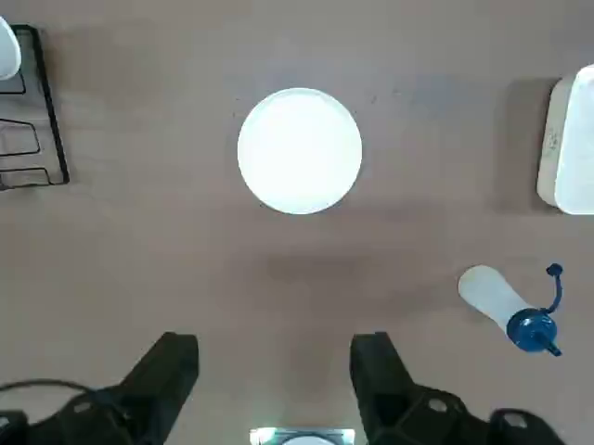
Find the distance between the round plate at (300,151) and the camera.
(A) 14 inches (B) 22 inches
B

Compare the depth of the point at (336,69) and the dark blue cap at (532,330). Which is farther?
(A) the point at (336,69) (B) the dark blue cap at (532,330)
A

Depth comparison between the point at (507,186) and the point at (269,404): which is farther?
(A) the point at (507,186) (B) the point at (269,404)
B

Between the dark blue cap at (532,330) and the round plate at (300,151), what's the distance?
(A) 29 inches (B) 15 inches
B

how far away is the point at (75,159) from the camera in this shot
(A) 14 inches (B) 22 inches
B

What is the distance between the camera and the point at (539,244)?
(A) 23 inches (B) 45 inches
A

